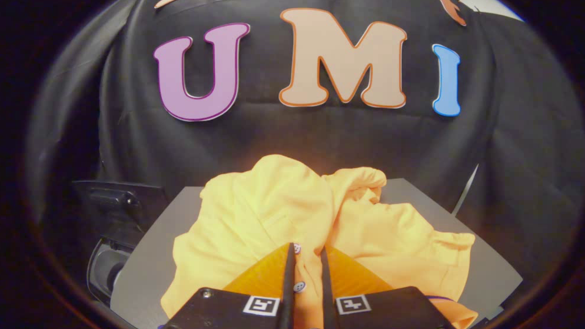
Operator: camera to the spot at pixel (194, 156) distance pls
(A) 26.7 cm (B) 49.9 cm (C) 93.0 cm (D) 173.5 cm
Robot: B
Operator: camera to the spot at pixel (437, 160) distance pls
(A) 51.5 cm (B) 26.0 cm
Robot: A
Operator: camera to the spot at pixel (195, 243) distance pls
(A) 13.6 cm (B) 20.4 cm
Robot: A
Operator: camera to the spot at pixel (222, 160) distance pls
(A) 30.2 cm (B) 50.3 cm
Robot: B
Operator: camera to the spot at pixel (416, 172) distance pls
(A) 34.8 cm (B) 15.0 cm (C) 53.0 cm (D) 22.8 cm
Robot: C
